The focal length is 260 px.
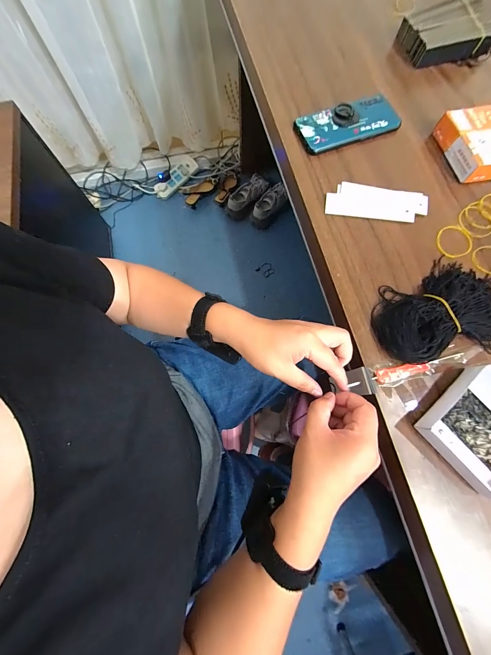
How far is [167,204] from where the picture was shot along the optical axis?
126.0 cm

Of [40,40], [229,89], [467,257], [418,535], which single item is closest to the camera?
[418,535]

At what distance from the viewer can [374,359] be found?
1.040 feet

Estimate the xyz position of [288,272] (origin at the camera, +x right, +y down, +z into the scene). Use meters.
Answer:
(0.189, -0.242, 1.144)

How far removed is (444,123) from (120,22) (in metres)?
0.990

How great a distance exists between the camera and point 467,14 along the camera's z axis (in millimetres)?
446

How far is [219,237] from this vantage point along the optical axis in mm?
1252

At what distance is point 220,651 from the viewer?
235 millimetres

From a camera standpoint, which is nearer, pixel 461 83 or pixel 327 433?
pixel 327 433

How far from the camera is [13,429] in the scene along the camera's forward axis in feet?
0.544

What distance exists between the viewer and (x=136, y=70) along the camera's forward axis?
907mm

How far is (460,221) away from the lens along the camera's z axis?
0.374 metres

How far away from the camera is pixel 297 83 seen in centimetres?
46.3

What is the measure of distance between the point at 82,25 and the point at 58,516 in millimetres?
1190

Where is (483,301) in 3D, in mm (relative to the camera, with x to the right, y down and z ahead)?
(292, -32, 320)

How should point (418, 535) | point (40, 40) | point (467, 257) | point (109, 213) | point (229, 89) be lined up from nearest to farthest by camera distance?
point (418, 535) < point (467, 257) < point (40, 40) < point (229, 89) < point (109, 213)

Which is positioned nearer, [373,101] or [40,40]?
[373,101]

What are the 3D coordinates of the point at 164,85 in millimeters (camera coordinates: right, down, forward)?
(-353, -1052, 1137)

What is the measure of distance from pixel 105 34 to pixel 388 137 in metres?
0.951

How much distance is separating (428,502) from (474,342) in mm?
196

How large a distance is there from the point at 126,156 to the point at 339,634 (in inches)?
74.95

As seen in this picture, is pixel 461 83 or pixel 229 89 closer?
pixel 461 83

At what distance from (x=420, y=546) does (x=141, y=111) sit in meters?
1.464
